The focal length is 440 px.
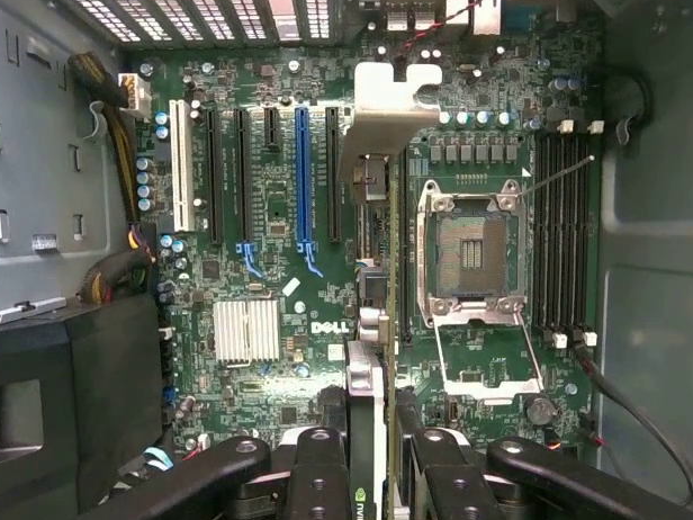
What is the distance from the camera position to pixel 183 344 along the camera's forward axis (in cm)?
31.1

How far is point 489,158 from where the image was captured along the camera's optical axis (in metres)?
0.305

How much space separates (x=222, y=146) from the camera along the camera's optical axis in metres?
0.304

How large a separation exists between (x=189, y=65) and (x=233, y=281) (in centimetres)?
15.0

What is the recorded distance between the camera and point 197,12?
0.827ft

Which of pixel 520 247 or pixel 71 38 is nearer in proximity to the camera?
pixel 71 38

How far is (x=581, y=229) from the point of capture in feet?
1.010

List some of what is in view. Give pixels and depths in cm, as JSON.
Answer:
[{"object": "motherboard", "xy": [267, 251], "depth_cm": 30.9}, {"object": "empty processor socket", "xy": [474, 251], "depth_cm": 31.0}]

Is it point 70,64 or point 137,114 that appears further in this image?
point 137,114

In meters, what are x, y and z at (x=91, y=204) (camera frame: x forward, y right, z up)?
(0.261, -0.152, 0.033)

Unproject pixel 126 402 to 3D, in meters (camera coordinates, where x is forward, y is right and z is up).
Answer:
(0.244, -0.124, -0.080)

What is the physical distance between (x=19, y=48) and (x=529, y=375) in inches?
14.04

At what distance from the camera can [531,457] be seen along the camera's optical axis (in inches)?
3.76

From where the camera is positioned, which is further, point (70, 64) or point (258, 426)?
point (258, 426)

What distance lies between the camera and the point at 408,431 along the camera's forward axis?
119 millimetres

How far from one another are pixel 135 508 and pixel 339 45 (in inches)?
11.59

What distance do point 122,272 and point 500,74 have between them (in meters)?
0.273

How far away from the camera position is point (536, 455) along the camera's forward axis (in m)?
0.096
